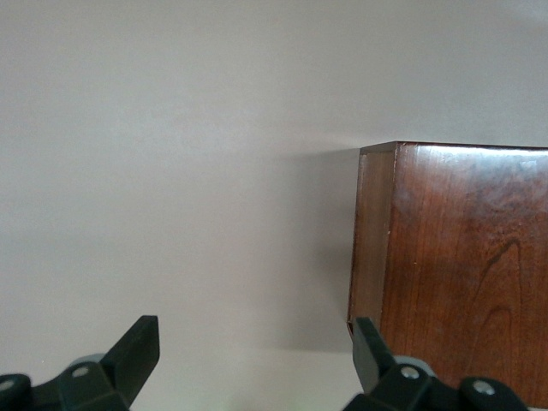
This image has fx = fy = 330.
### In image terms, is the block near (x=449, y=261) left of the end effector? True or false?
False

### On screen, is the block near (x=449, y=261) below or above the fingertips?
Above

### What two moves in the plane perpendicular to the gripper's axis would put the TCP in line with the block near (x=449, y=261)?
Right by 23.0 cm and down by 2.7 cm

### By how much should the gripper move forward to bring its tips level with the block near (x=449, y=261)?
25.4 cm

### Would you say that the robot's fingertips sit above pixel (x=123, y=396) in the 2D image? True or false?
True

